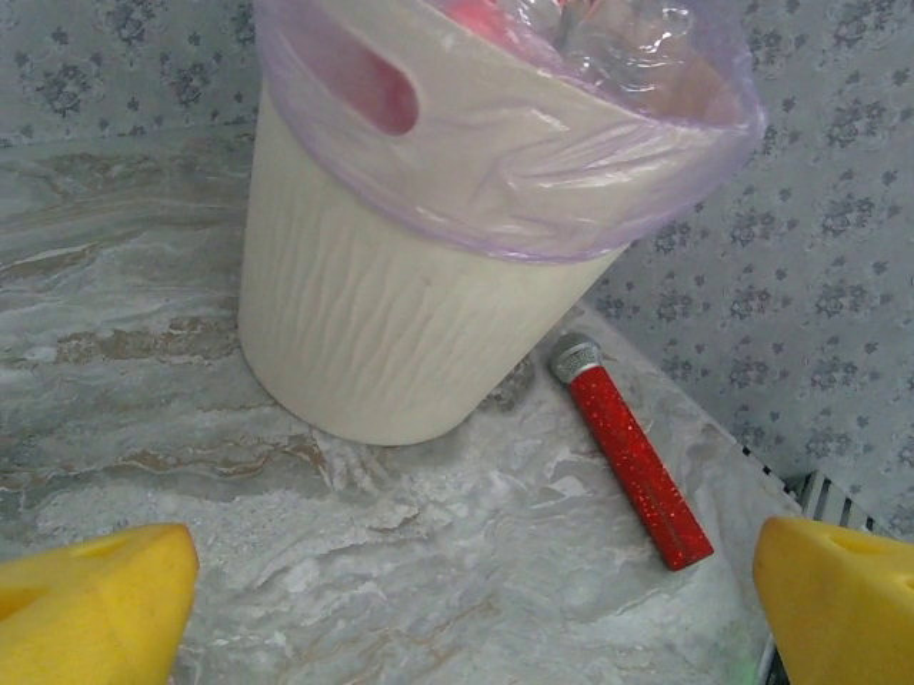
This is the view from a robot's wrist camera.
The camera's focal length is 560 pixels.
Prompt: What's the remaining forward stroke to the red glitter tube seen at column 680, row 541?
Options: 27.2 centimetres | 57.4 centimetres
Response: 27.2 centimetres

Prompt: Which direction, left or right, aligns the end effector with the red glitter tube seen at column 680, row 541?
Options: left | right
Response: right

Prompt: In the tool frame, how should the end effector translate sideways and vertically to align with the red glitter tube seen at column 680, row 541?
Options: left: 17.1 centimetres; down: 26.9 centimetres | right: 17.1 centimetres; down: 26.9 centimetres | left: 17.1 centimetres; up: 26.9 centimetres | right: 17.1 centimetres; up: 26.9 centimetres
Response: right: 17.1 centimetres; down: 26.9 centimetres

